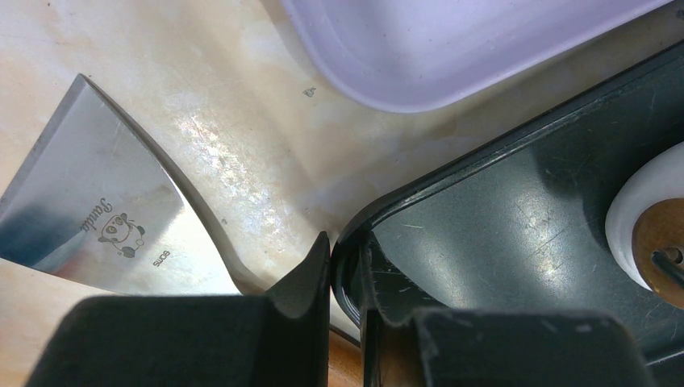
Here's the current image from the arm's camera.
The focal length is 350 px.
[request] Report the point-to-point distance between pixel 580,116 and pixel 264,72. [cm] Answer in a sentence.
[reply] Going straight from pixel 580,116 to pixel 264,72 covers 11.6 centimeters.
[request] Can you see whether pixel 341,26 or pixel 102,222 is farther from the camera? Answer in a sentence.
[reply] Comparing pixel 102,222 and pixel 341,26, the more distant object is pixel 102,222.
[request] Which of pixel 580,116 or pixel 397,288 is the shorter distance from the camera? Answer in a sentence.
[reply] Weighing pixel 580,116 against pixel 397,288 for camera distance, the nearer is pixel 397,288.
